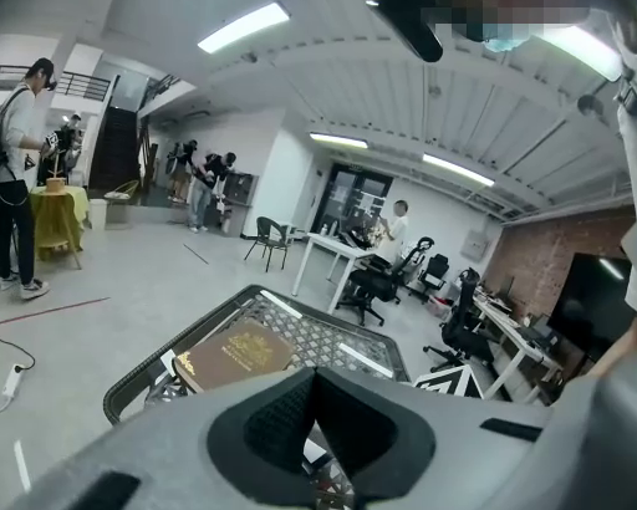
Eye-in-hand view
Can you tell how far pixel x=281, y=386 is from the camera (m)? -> roughly 0.075 m
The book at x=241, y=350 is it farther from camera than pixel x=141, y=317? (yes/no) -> no
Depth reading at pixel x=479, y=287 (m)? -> roughly 2.730 m
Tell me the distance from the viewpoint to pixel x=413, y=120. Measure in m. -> roughly 2.407 m
